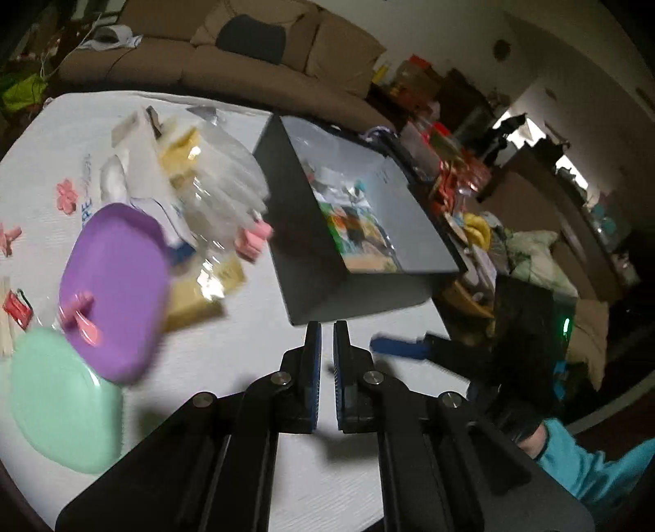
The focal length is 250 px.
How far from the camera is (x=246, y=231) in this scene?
0.254 metres

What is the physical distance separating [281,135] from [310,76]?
134.1 cm

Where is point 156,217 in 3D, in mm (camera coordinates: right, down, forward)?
(-136, -39, 170)

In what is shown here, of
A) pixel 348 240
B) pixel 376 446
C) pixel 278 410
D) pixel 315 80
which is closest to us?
pixel 278 410

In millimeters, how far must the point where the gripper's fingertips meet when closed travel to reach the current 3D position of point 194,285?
116

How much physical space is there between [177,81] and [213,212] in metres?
0.894

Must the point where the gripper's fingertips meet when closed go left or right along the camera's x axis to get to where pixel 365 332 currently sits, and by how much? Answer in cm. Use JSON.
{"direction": "right", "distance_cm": 5.6}

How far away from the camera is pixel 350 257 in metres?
0.420

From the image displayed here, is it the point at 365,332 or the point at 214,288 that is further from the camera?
the point at 365,332

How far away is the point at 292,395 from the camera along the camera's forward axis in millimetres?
82

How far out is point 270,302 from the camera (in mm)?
294

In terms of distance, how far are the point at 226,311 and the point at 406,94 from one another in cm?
223.6

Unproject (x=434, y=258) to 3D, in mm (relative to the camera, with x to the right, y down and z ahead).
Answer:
(200, -13, 438)

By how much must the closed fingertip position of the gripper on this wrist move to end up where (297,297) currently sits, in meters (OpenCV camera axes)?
(-0.030, 0.000, 0.148)

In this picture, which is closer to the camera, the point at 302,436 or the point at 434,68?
the point at 302,436

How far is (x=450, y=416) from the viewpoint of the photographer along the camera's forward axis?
2.58 inches

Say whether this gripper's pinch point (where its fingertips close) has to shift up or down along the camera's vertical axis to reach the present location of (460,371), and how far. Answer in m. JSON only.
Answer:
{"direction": "down", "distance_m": 0.062}

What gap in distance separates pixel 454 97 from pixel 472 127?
0.528 m

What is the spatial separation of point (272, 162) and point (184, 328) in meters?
0.246

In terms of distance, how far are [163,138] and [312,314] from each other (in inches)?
11.09

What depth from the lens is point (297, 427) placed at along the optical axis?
76mm

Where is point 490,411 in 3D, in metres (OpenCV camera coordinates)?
(0.133, 0.118, 0.149)

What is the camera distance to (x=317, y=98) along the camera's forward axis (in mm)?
1025

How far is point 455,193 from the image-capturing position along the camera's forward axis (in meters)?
0.528

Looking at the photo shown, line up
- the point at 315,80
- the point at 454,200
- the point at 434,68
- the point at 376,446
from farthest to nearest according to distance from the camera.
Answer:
the point at 434,68 > the point at 315,80 > the point at 454,200 > the point at 376,446

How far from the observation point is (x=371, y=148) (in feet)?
1.554

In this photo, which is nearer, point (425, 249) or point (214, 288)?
point (214, 288)
